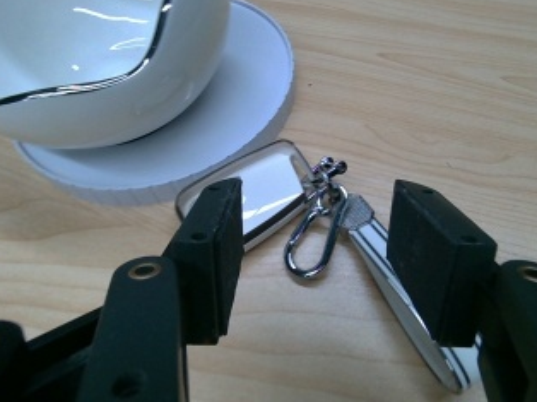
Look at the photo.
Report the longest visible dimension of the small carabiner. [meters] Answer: 0.045 meters
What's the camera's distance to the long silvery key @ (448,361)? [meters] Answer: 0.135 meters
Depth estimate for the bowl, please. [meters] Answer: 0.210 meters
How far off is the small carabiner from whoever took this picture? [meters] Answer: 0.172 meters
